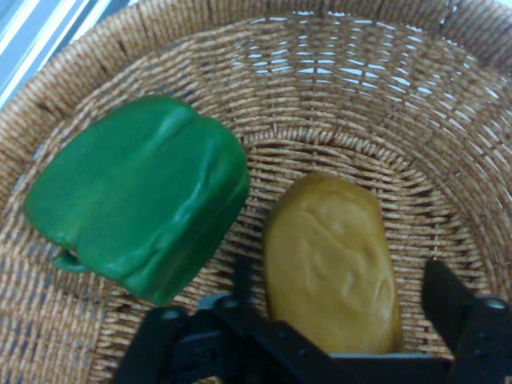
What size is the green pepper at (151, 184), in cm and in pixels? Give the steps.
True size: about 7.4 cm
Endpoints: (78, 272), (206, 118)
Apparent size = sqrt((206 - 78)^2 + (272 - 118)^2) = 200 px
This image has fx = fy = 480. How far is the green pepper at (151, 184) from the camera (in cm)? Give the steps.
Depth = focal length * true size / apparent size = 480 * 7.4 / 200 = 17.8 cm
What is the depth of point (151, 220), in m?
0.161
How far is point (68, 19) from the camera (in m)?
0.252
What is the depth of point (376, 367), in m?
0.108
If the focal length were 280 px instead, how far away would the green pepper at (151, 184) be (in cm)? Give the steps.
Depth = focal length * true size / apparent size = 280 * 7.4 / 200 = 10.4 cm
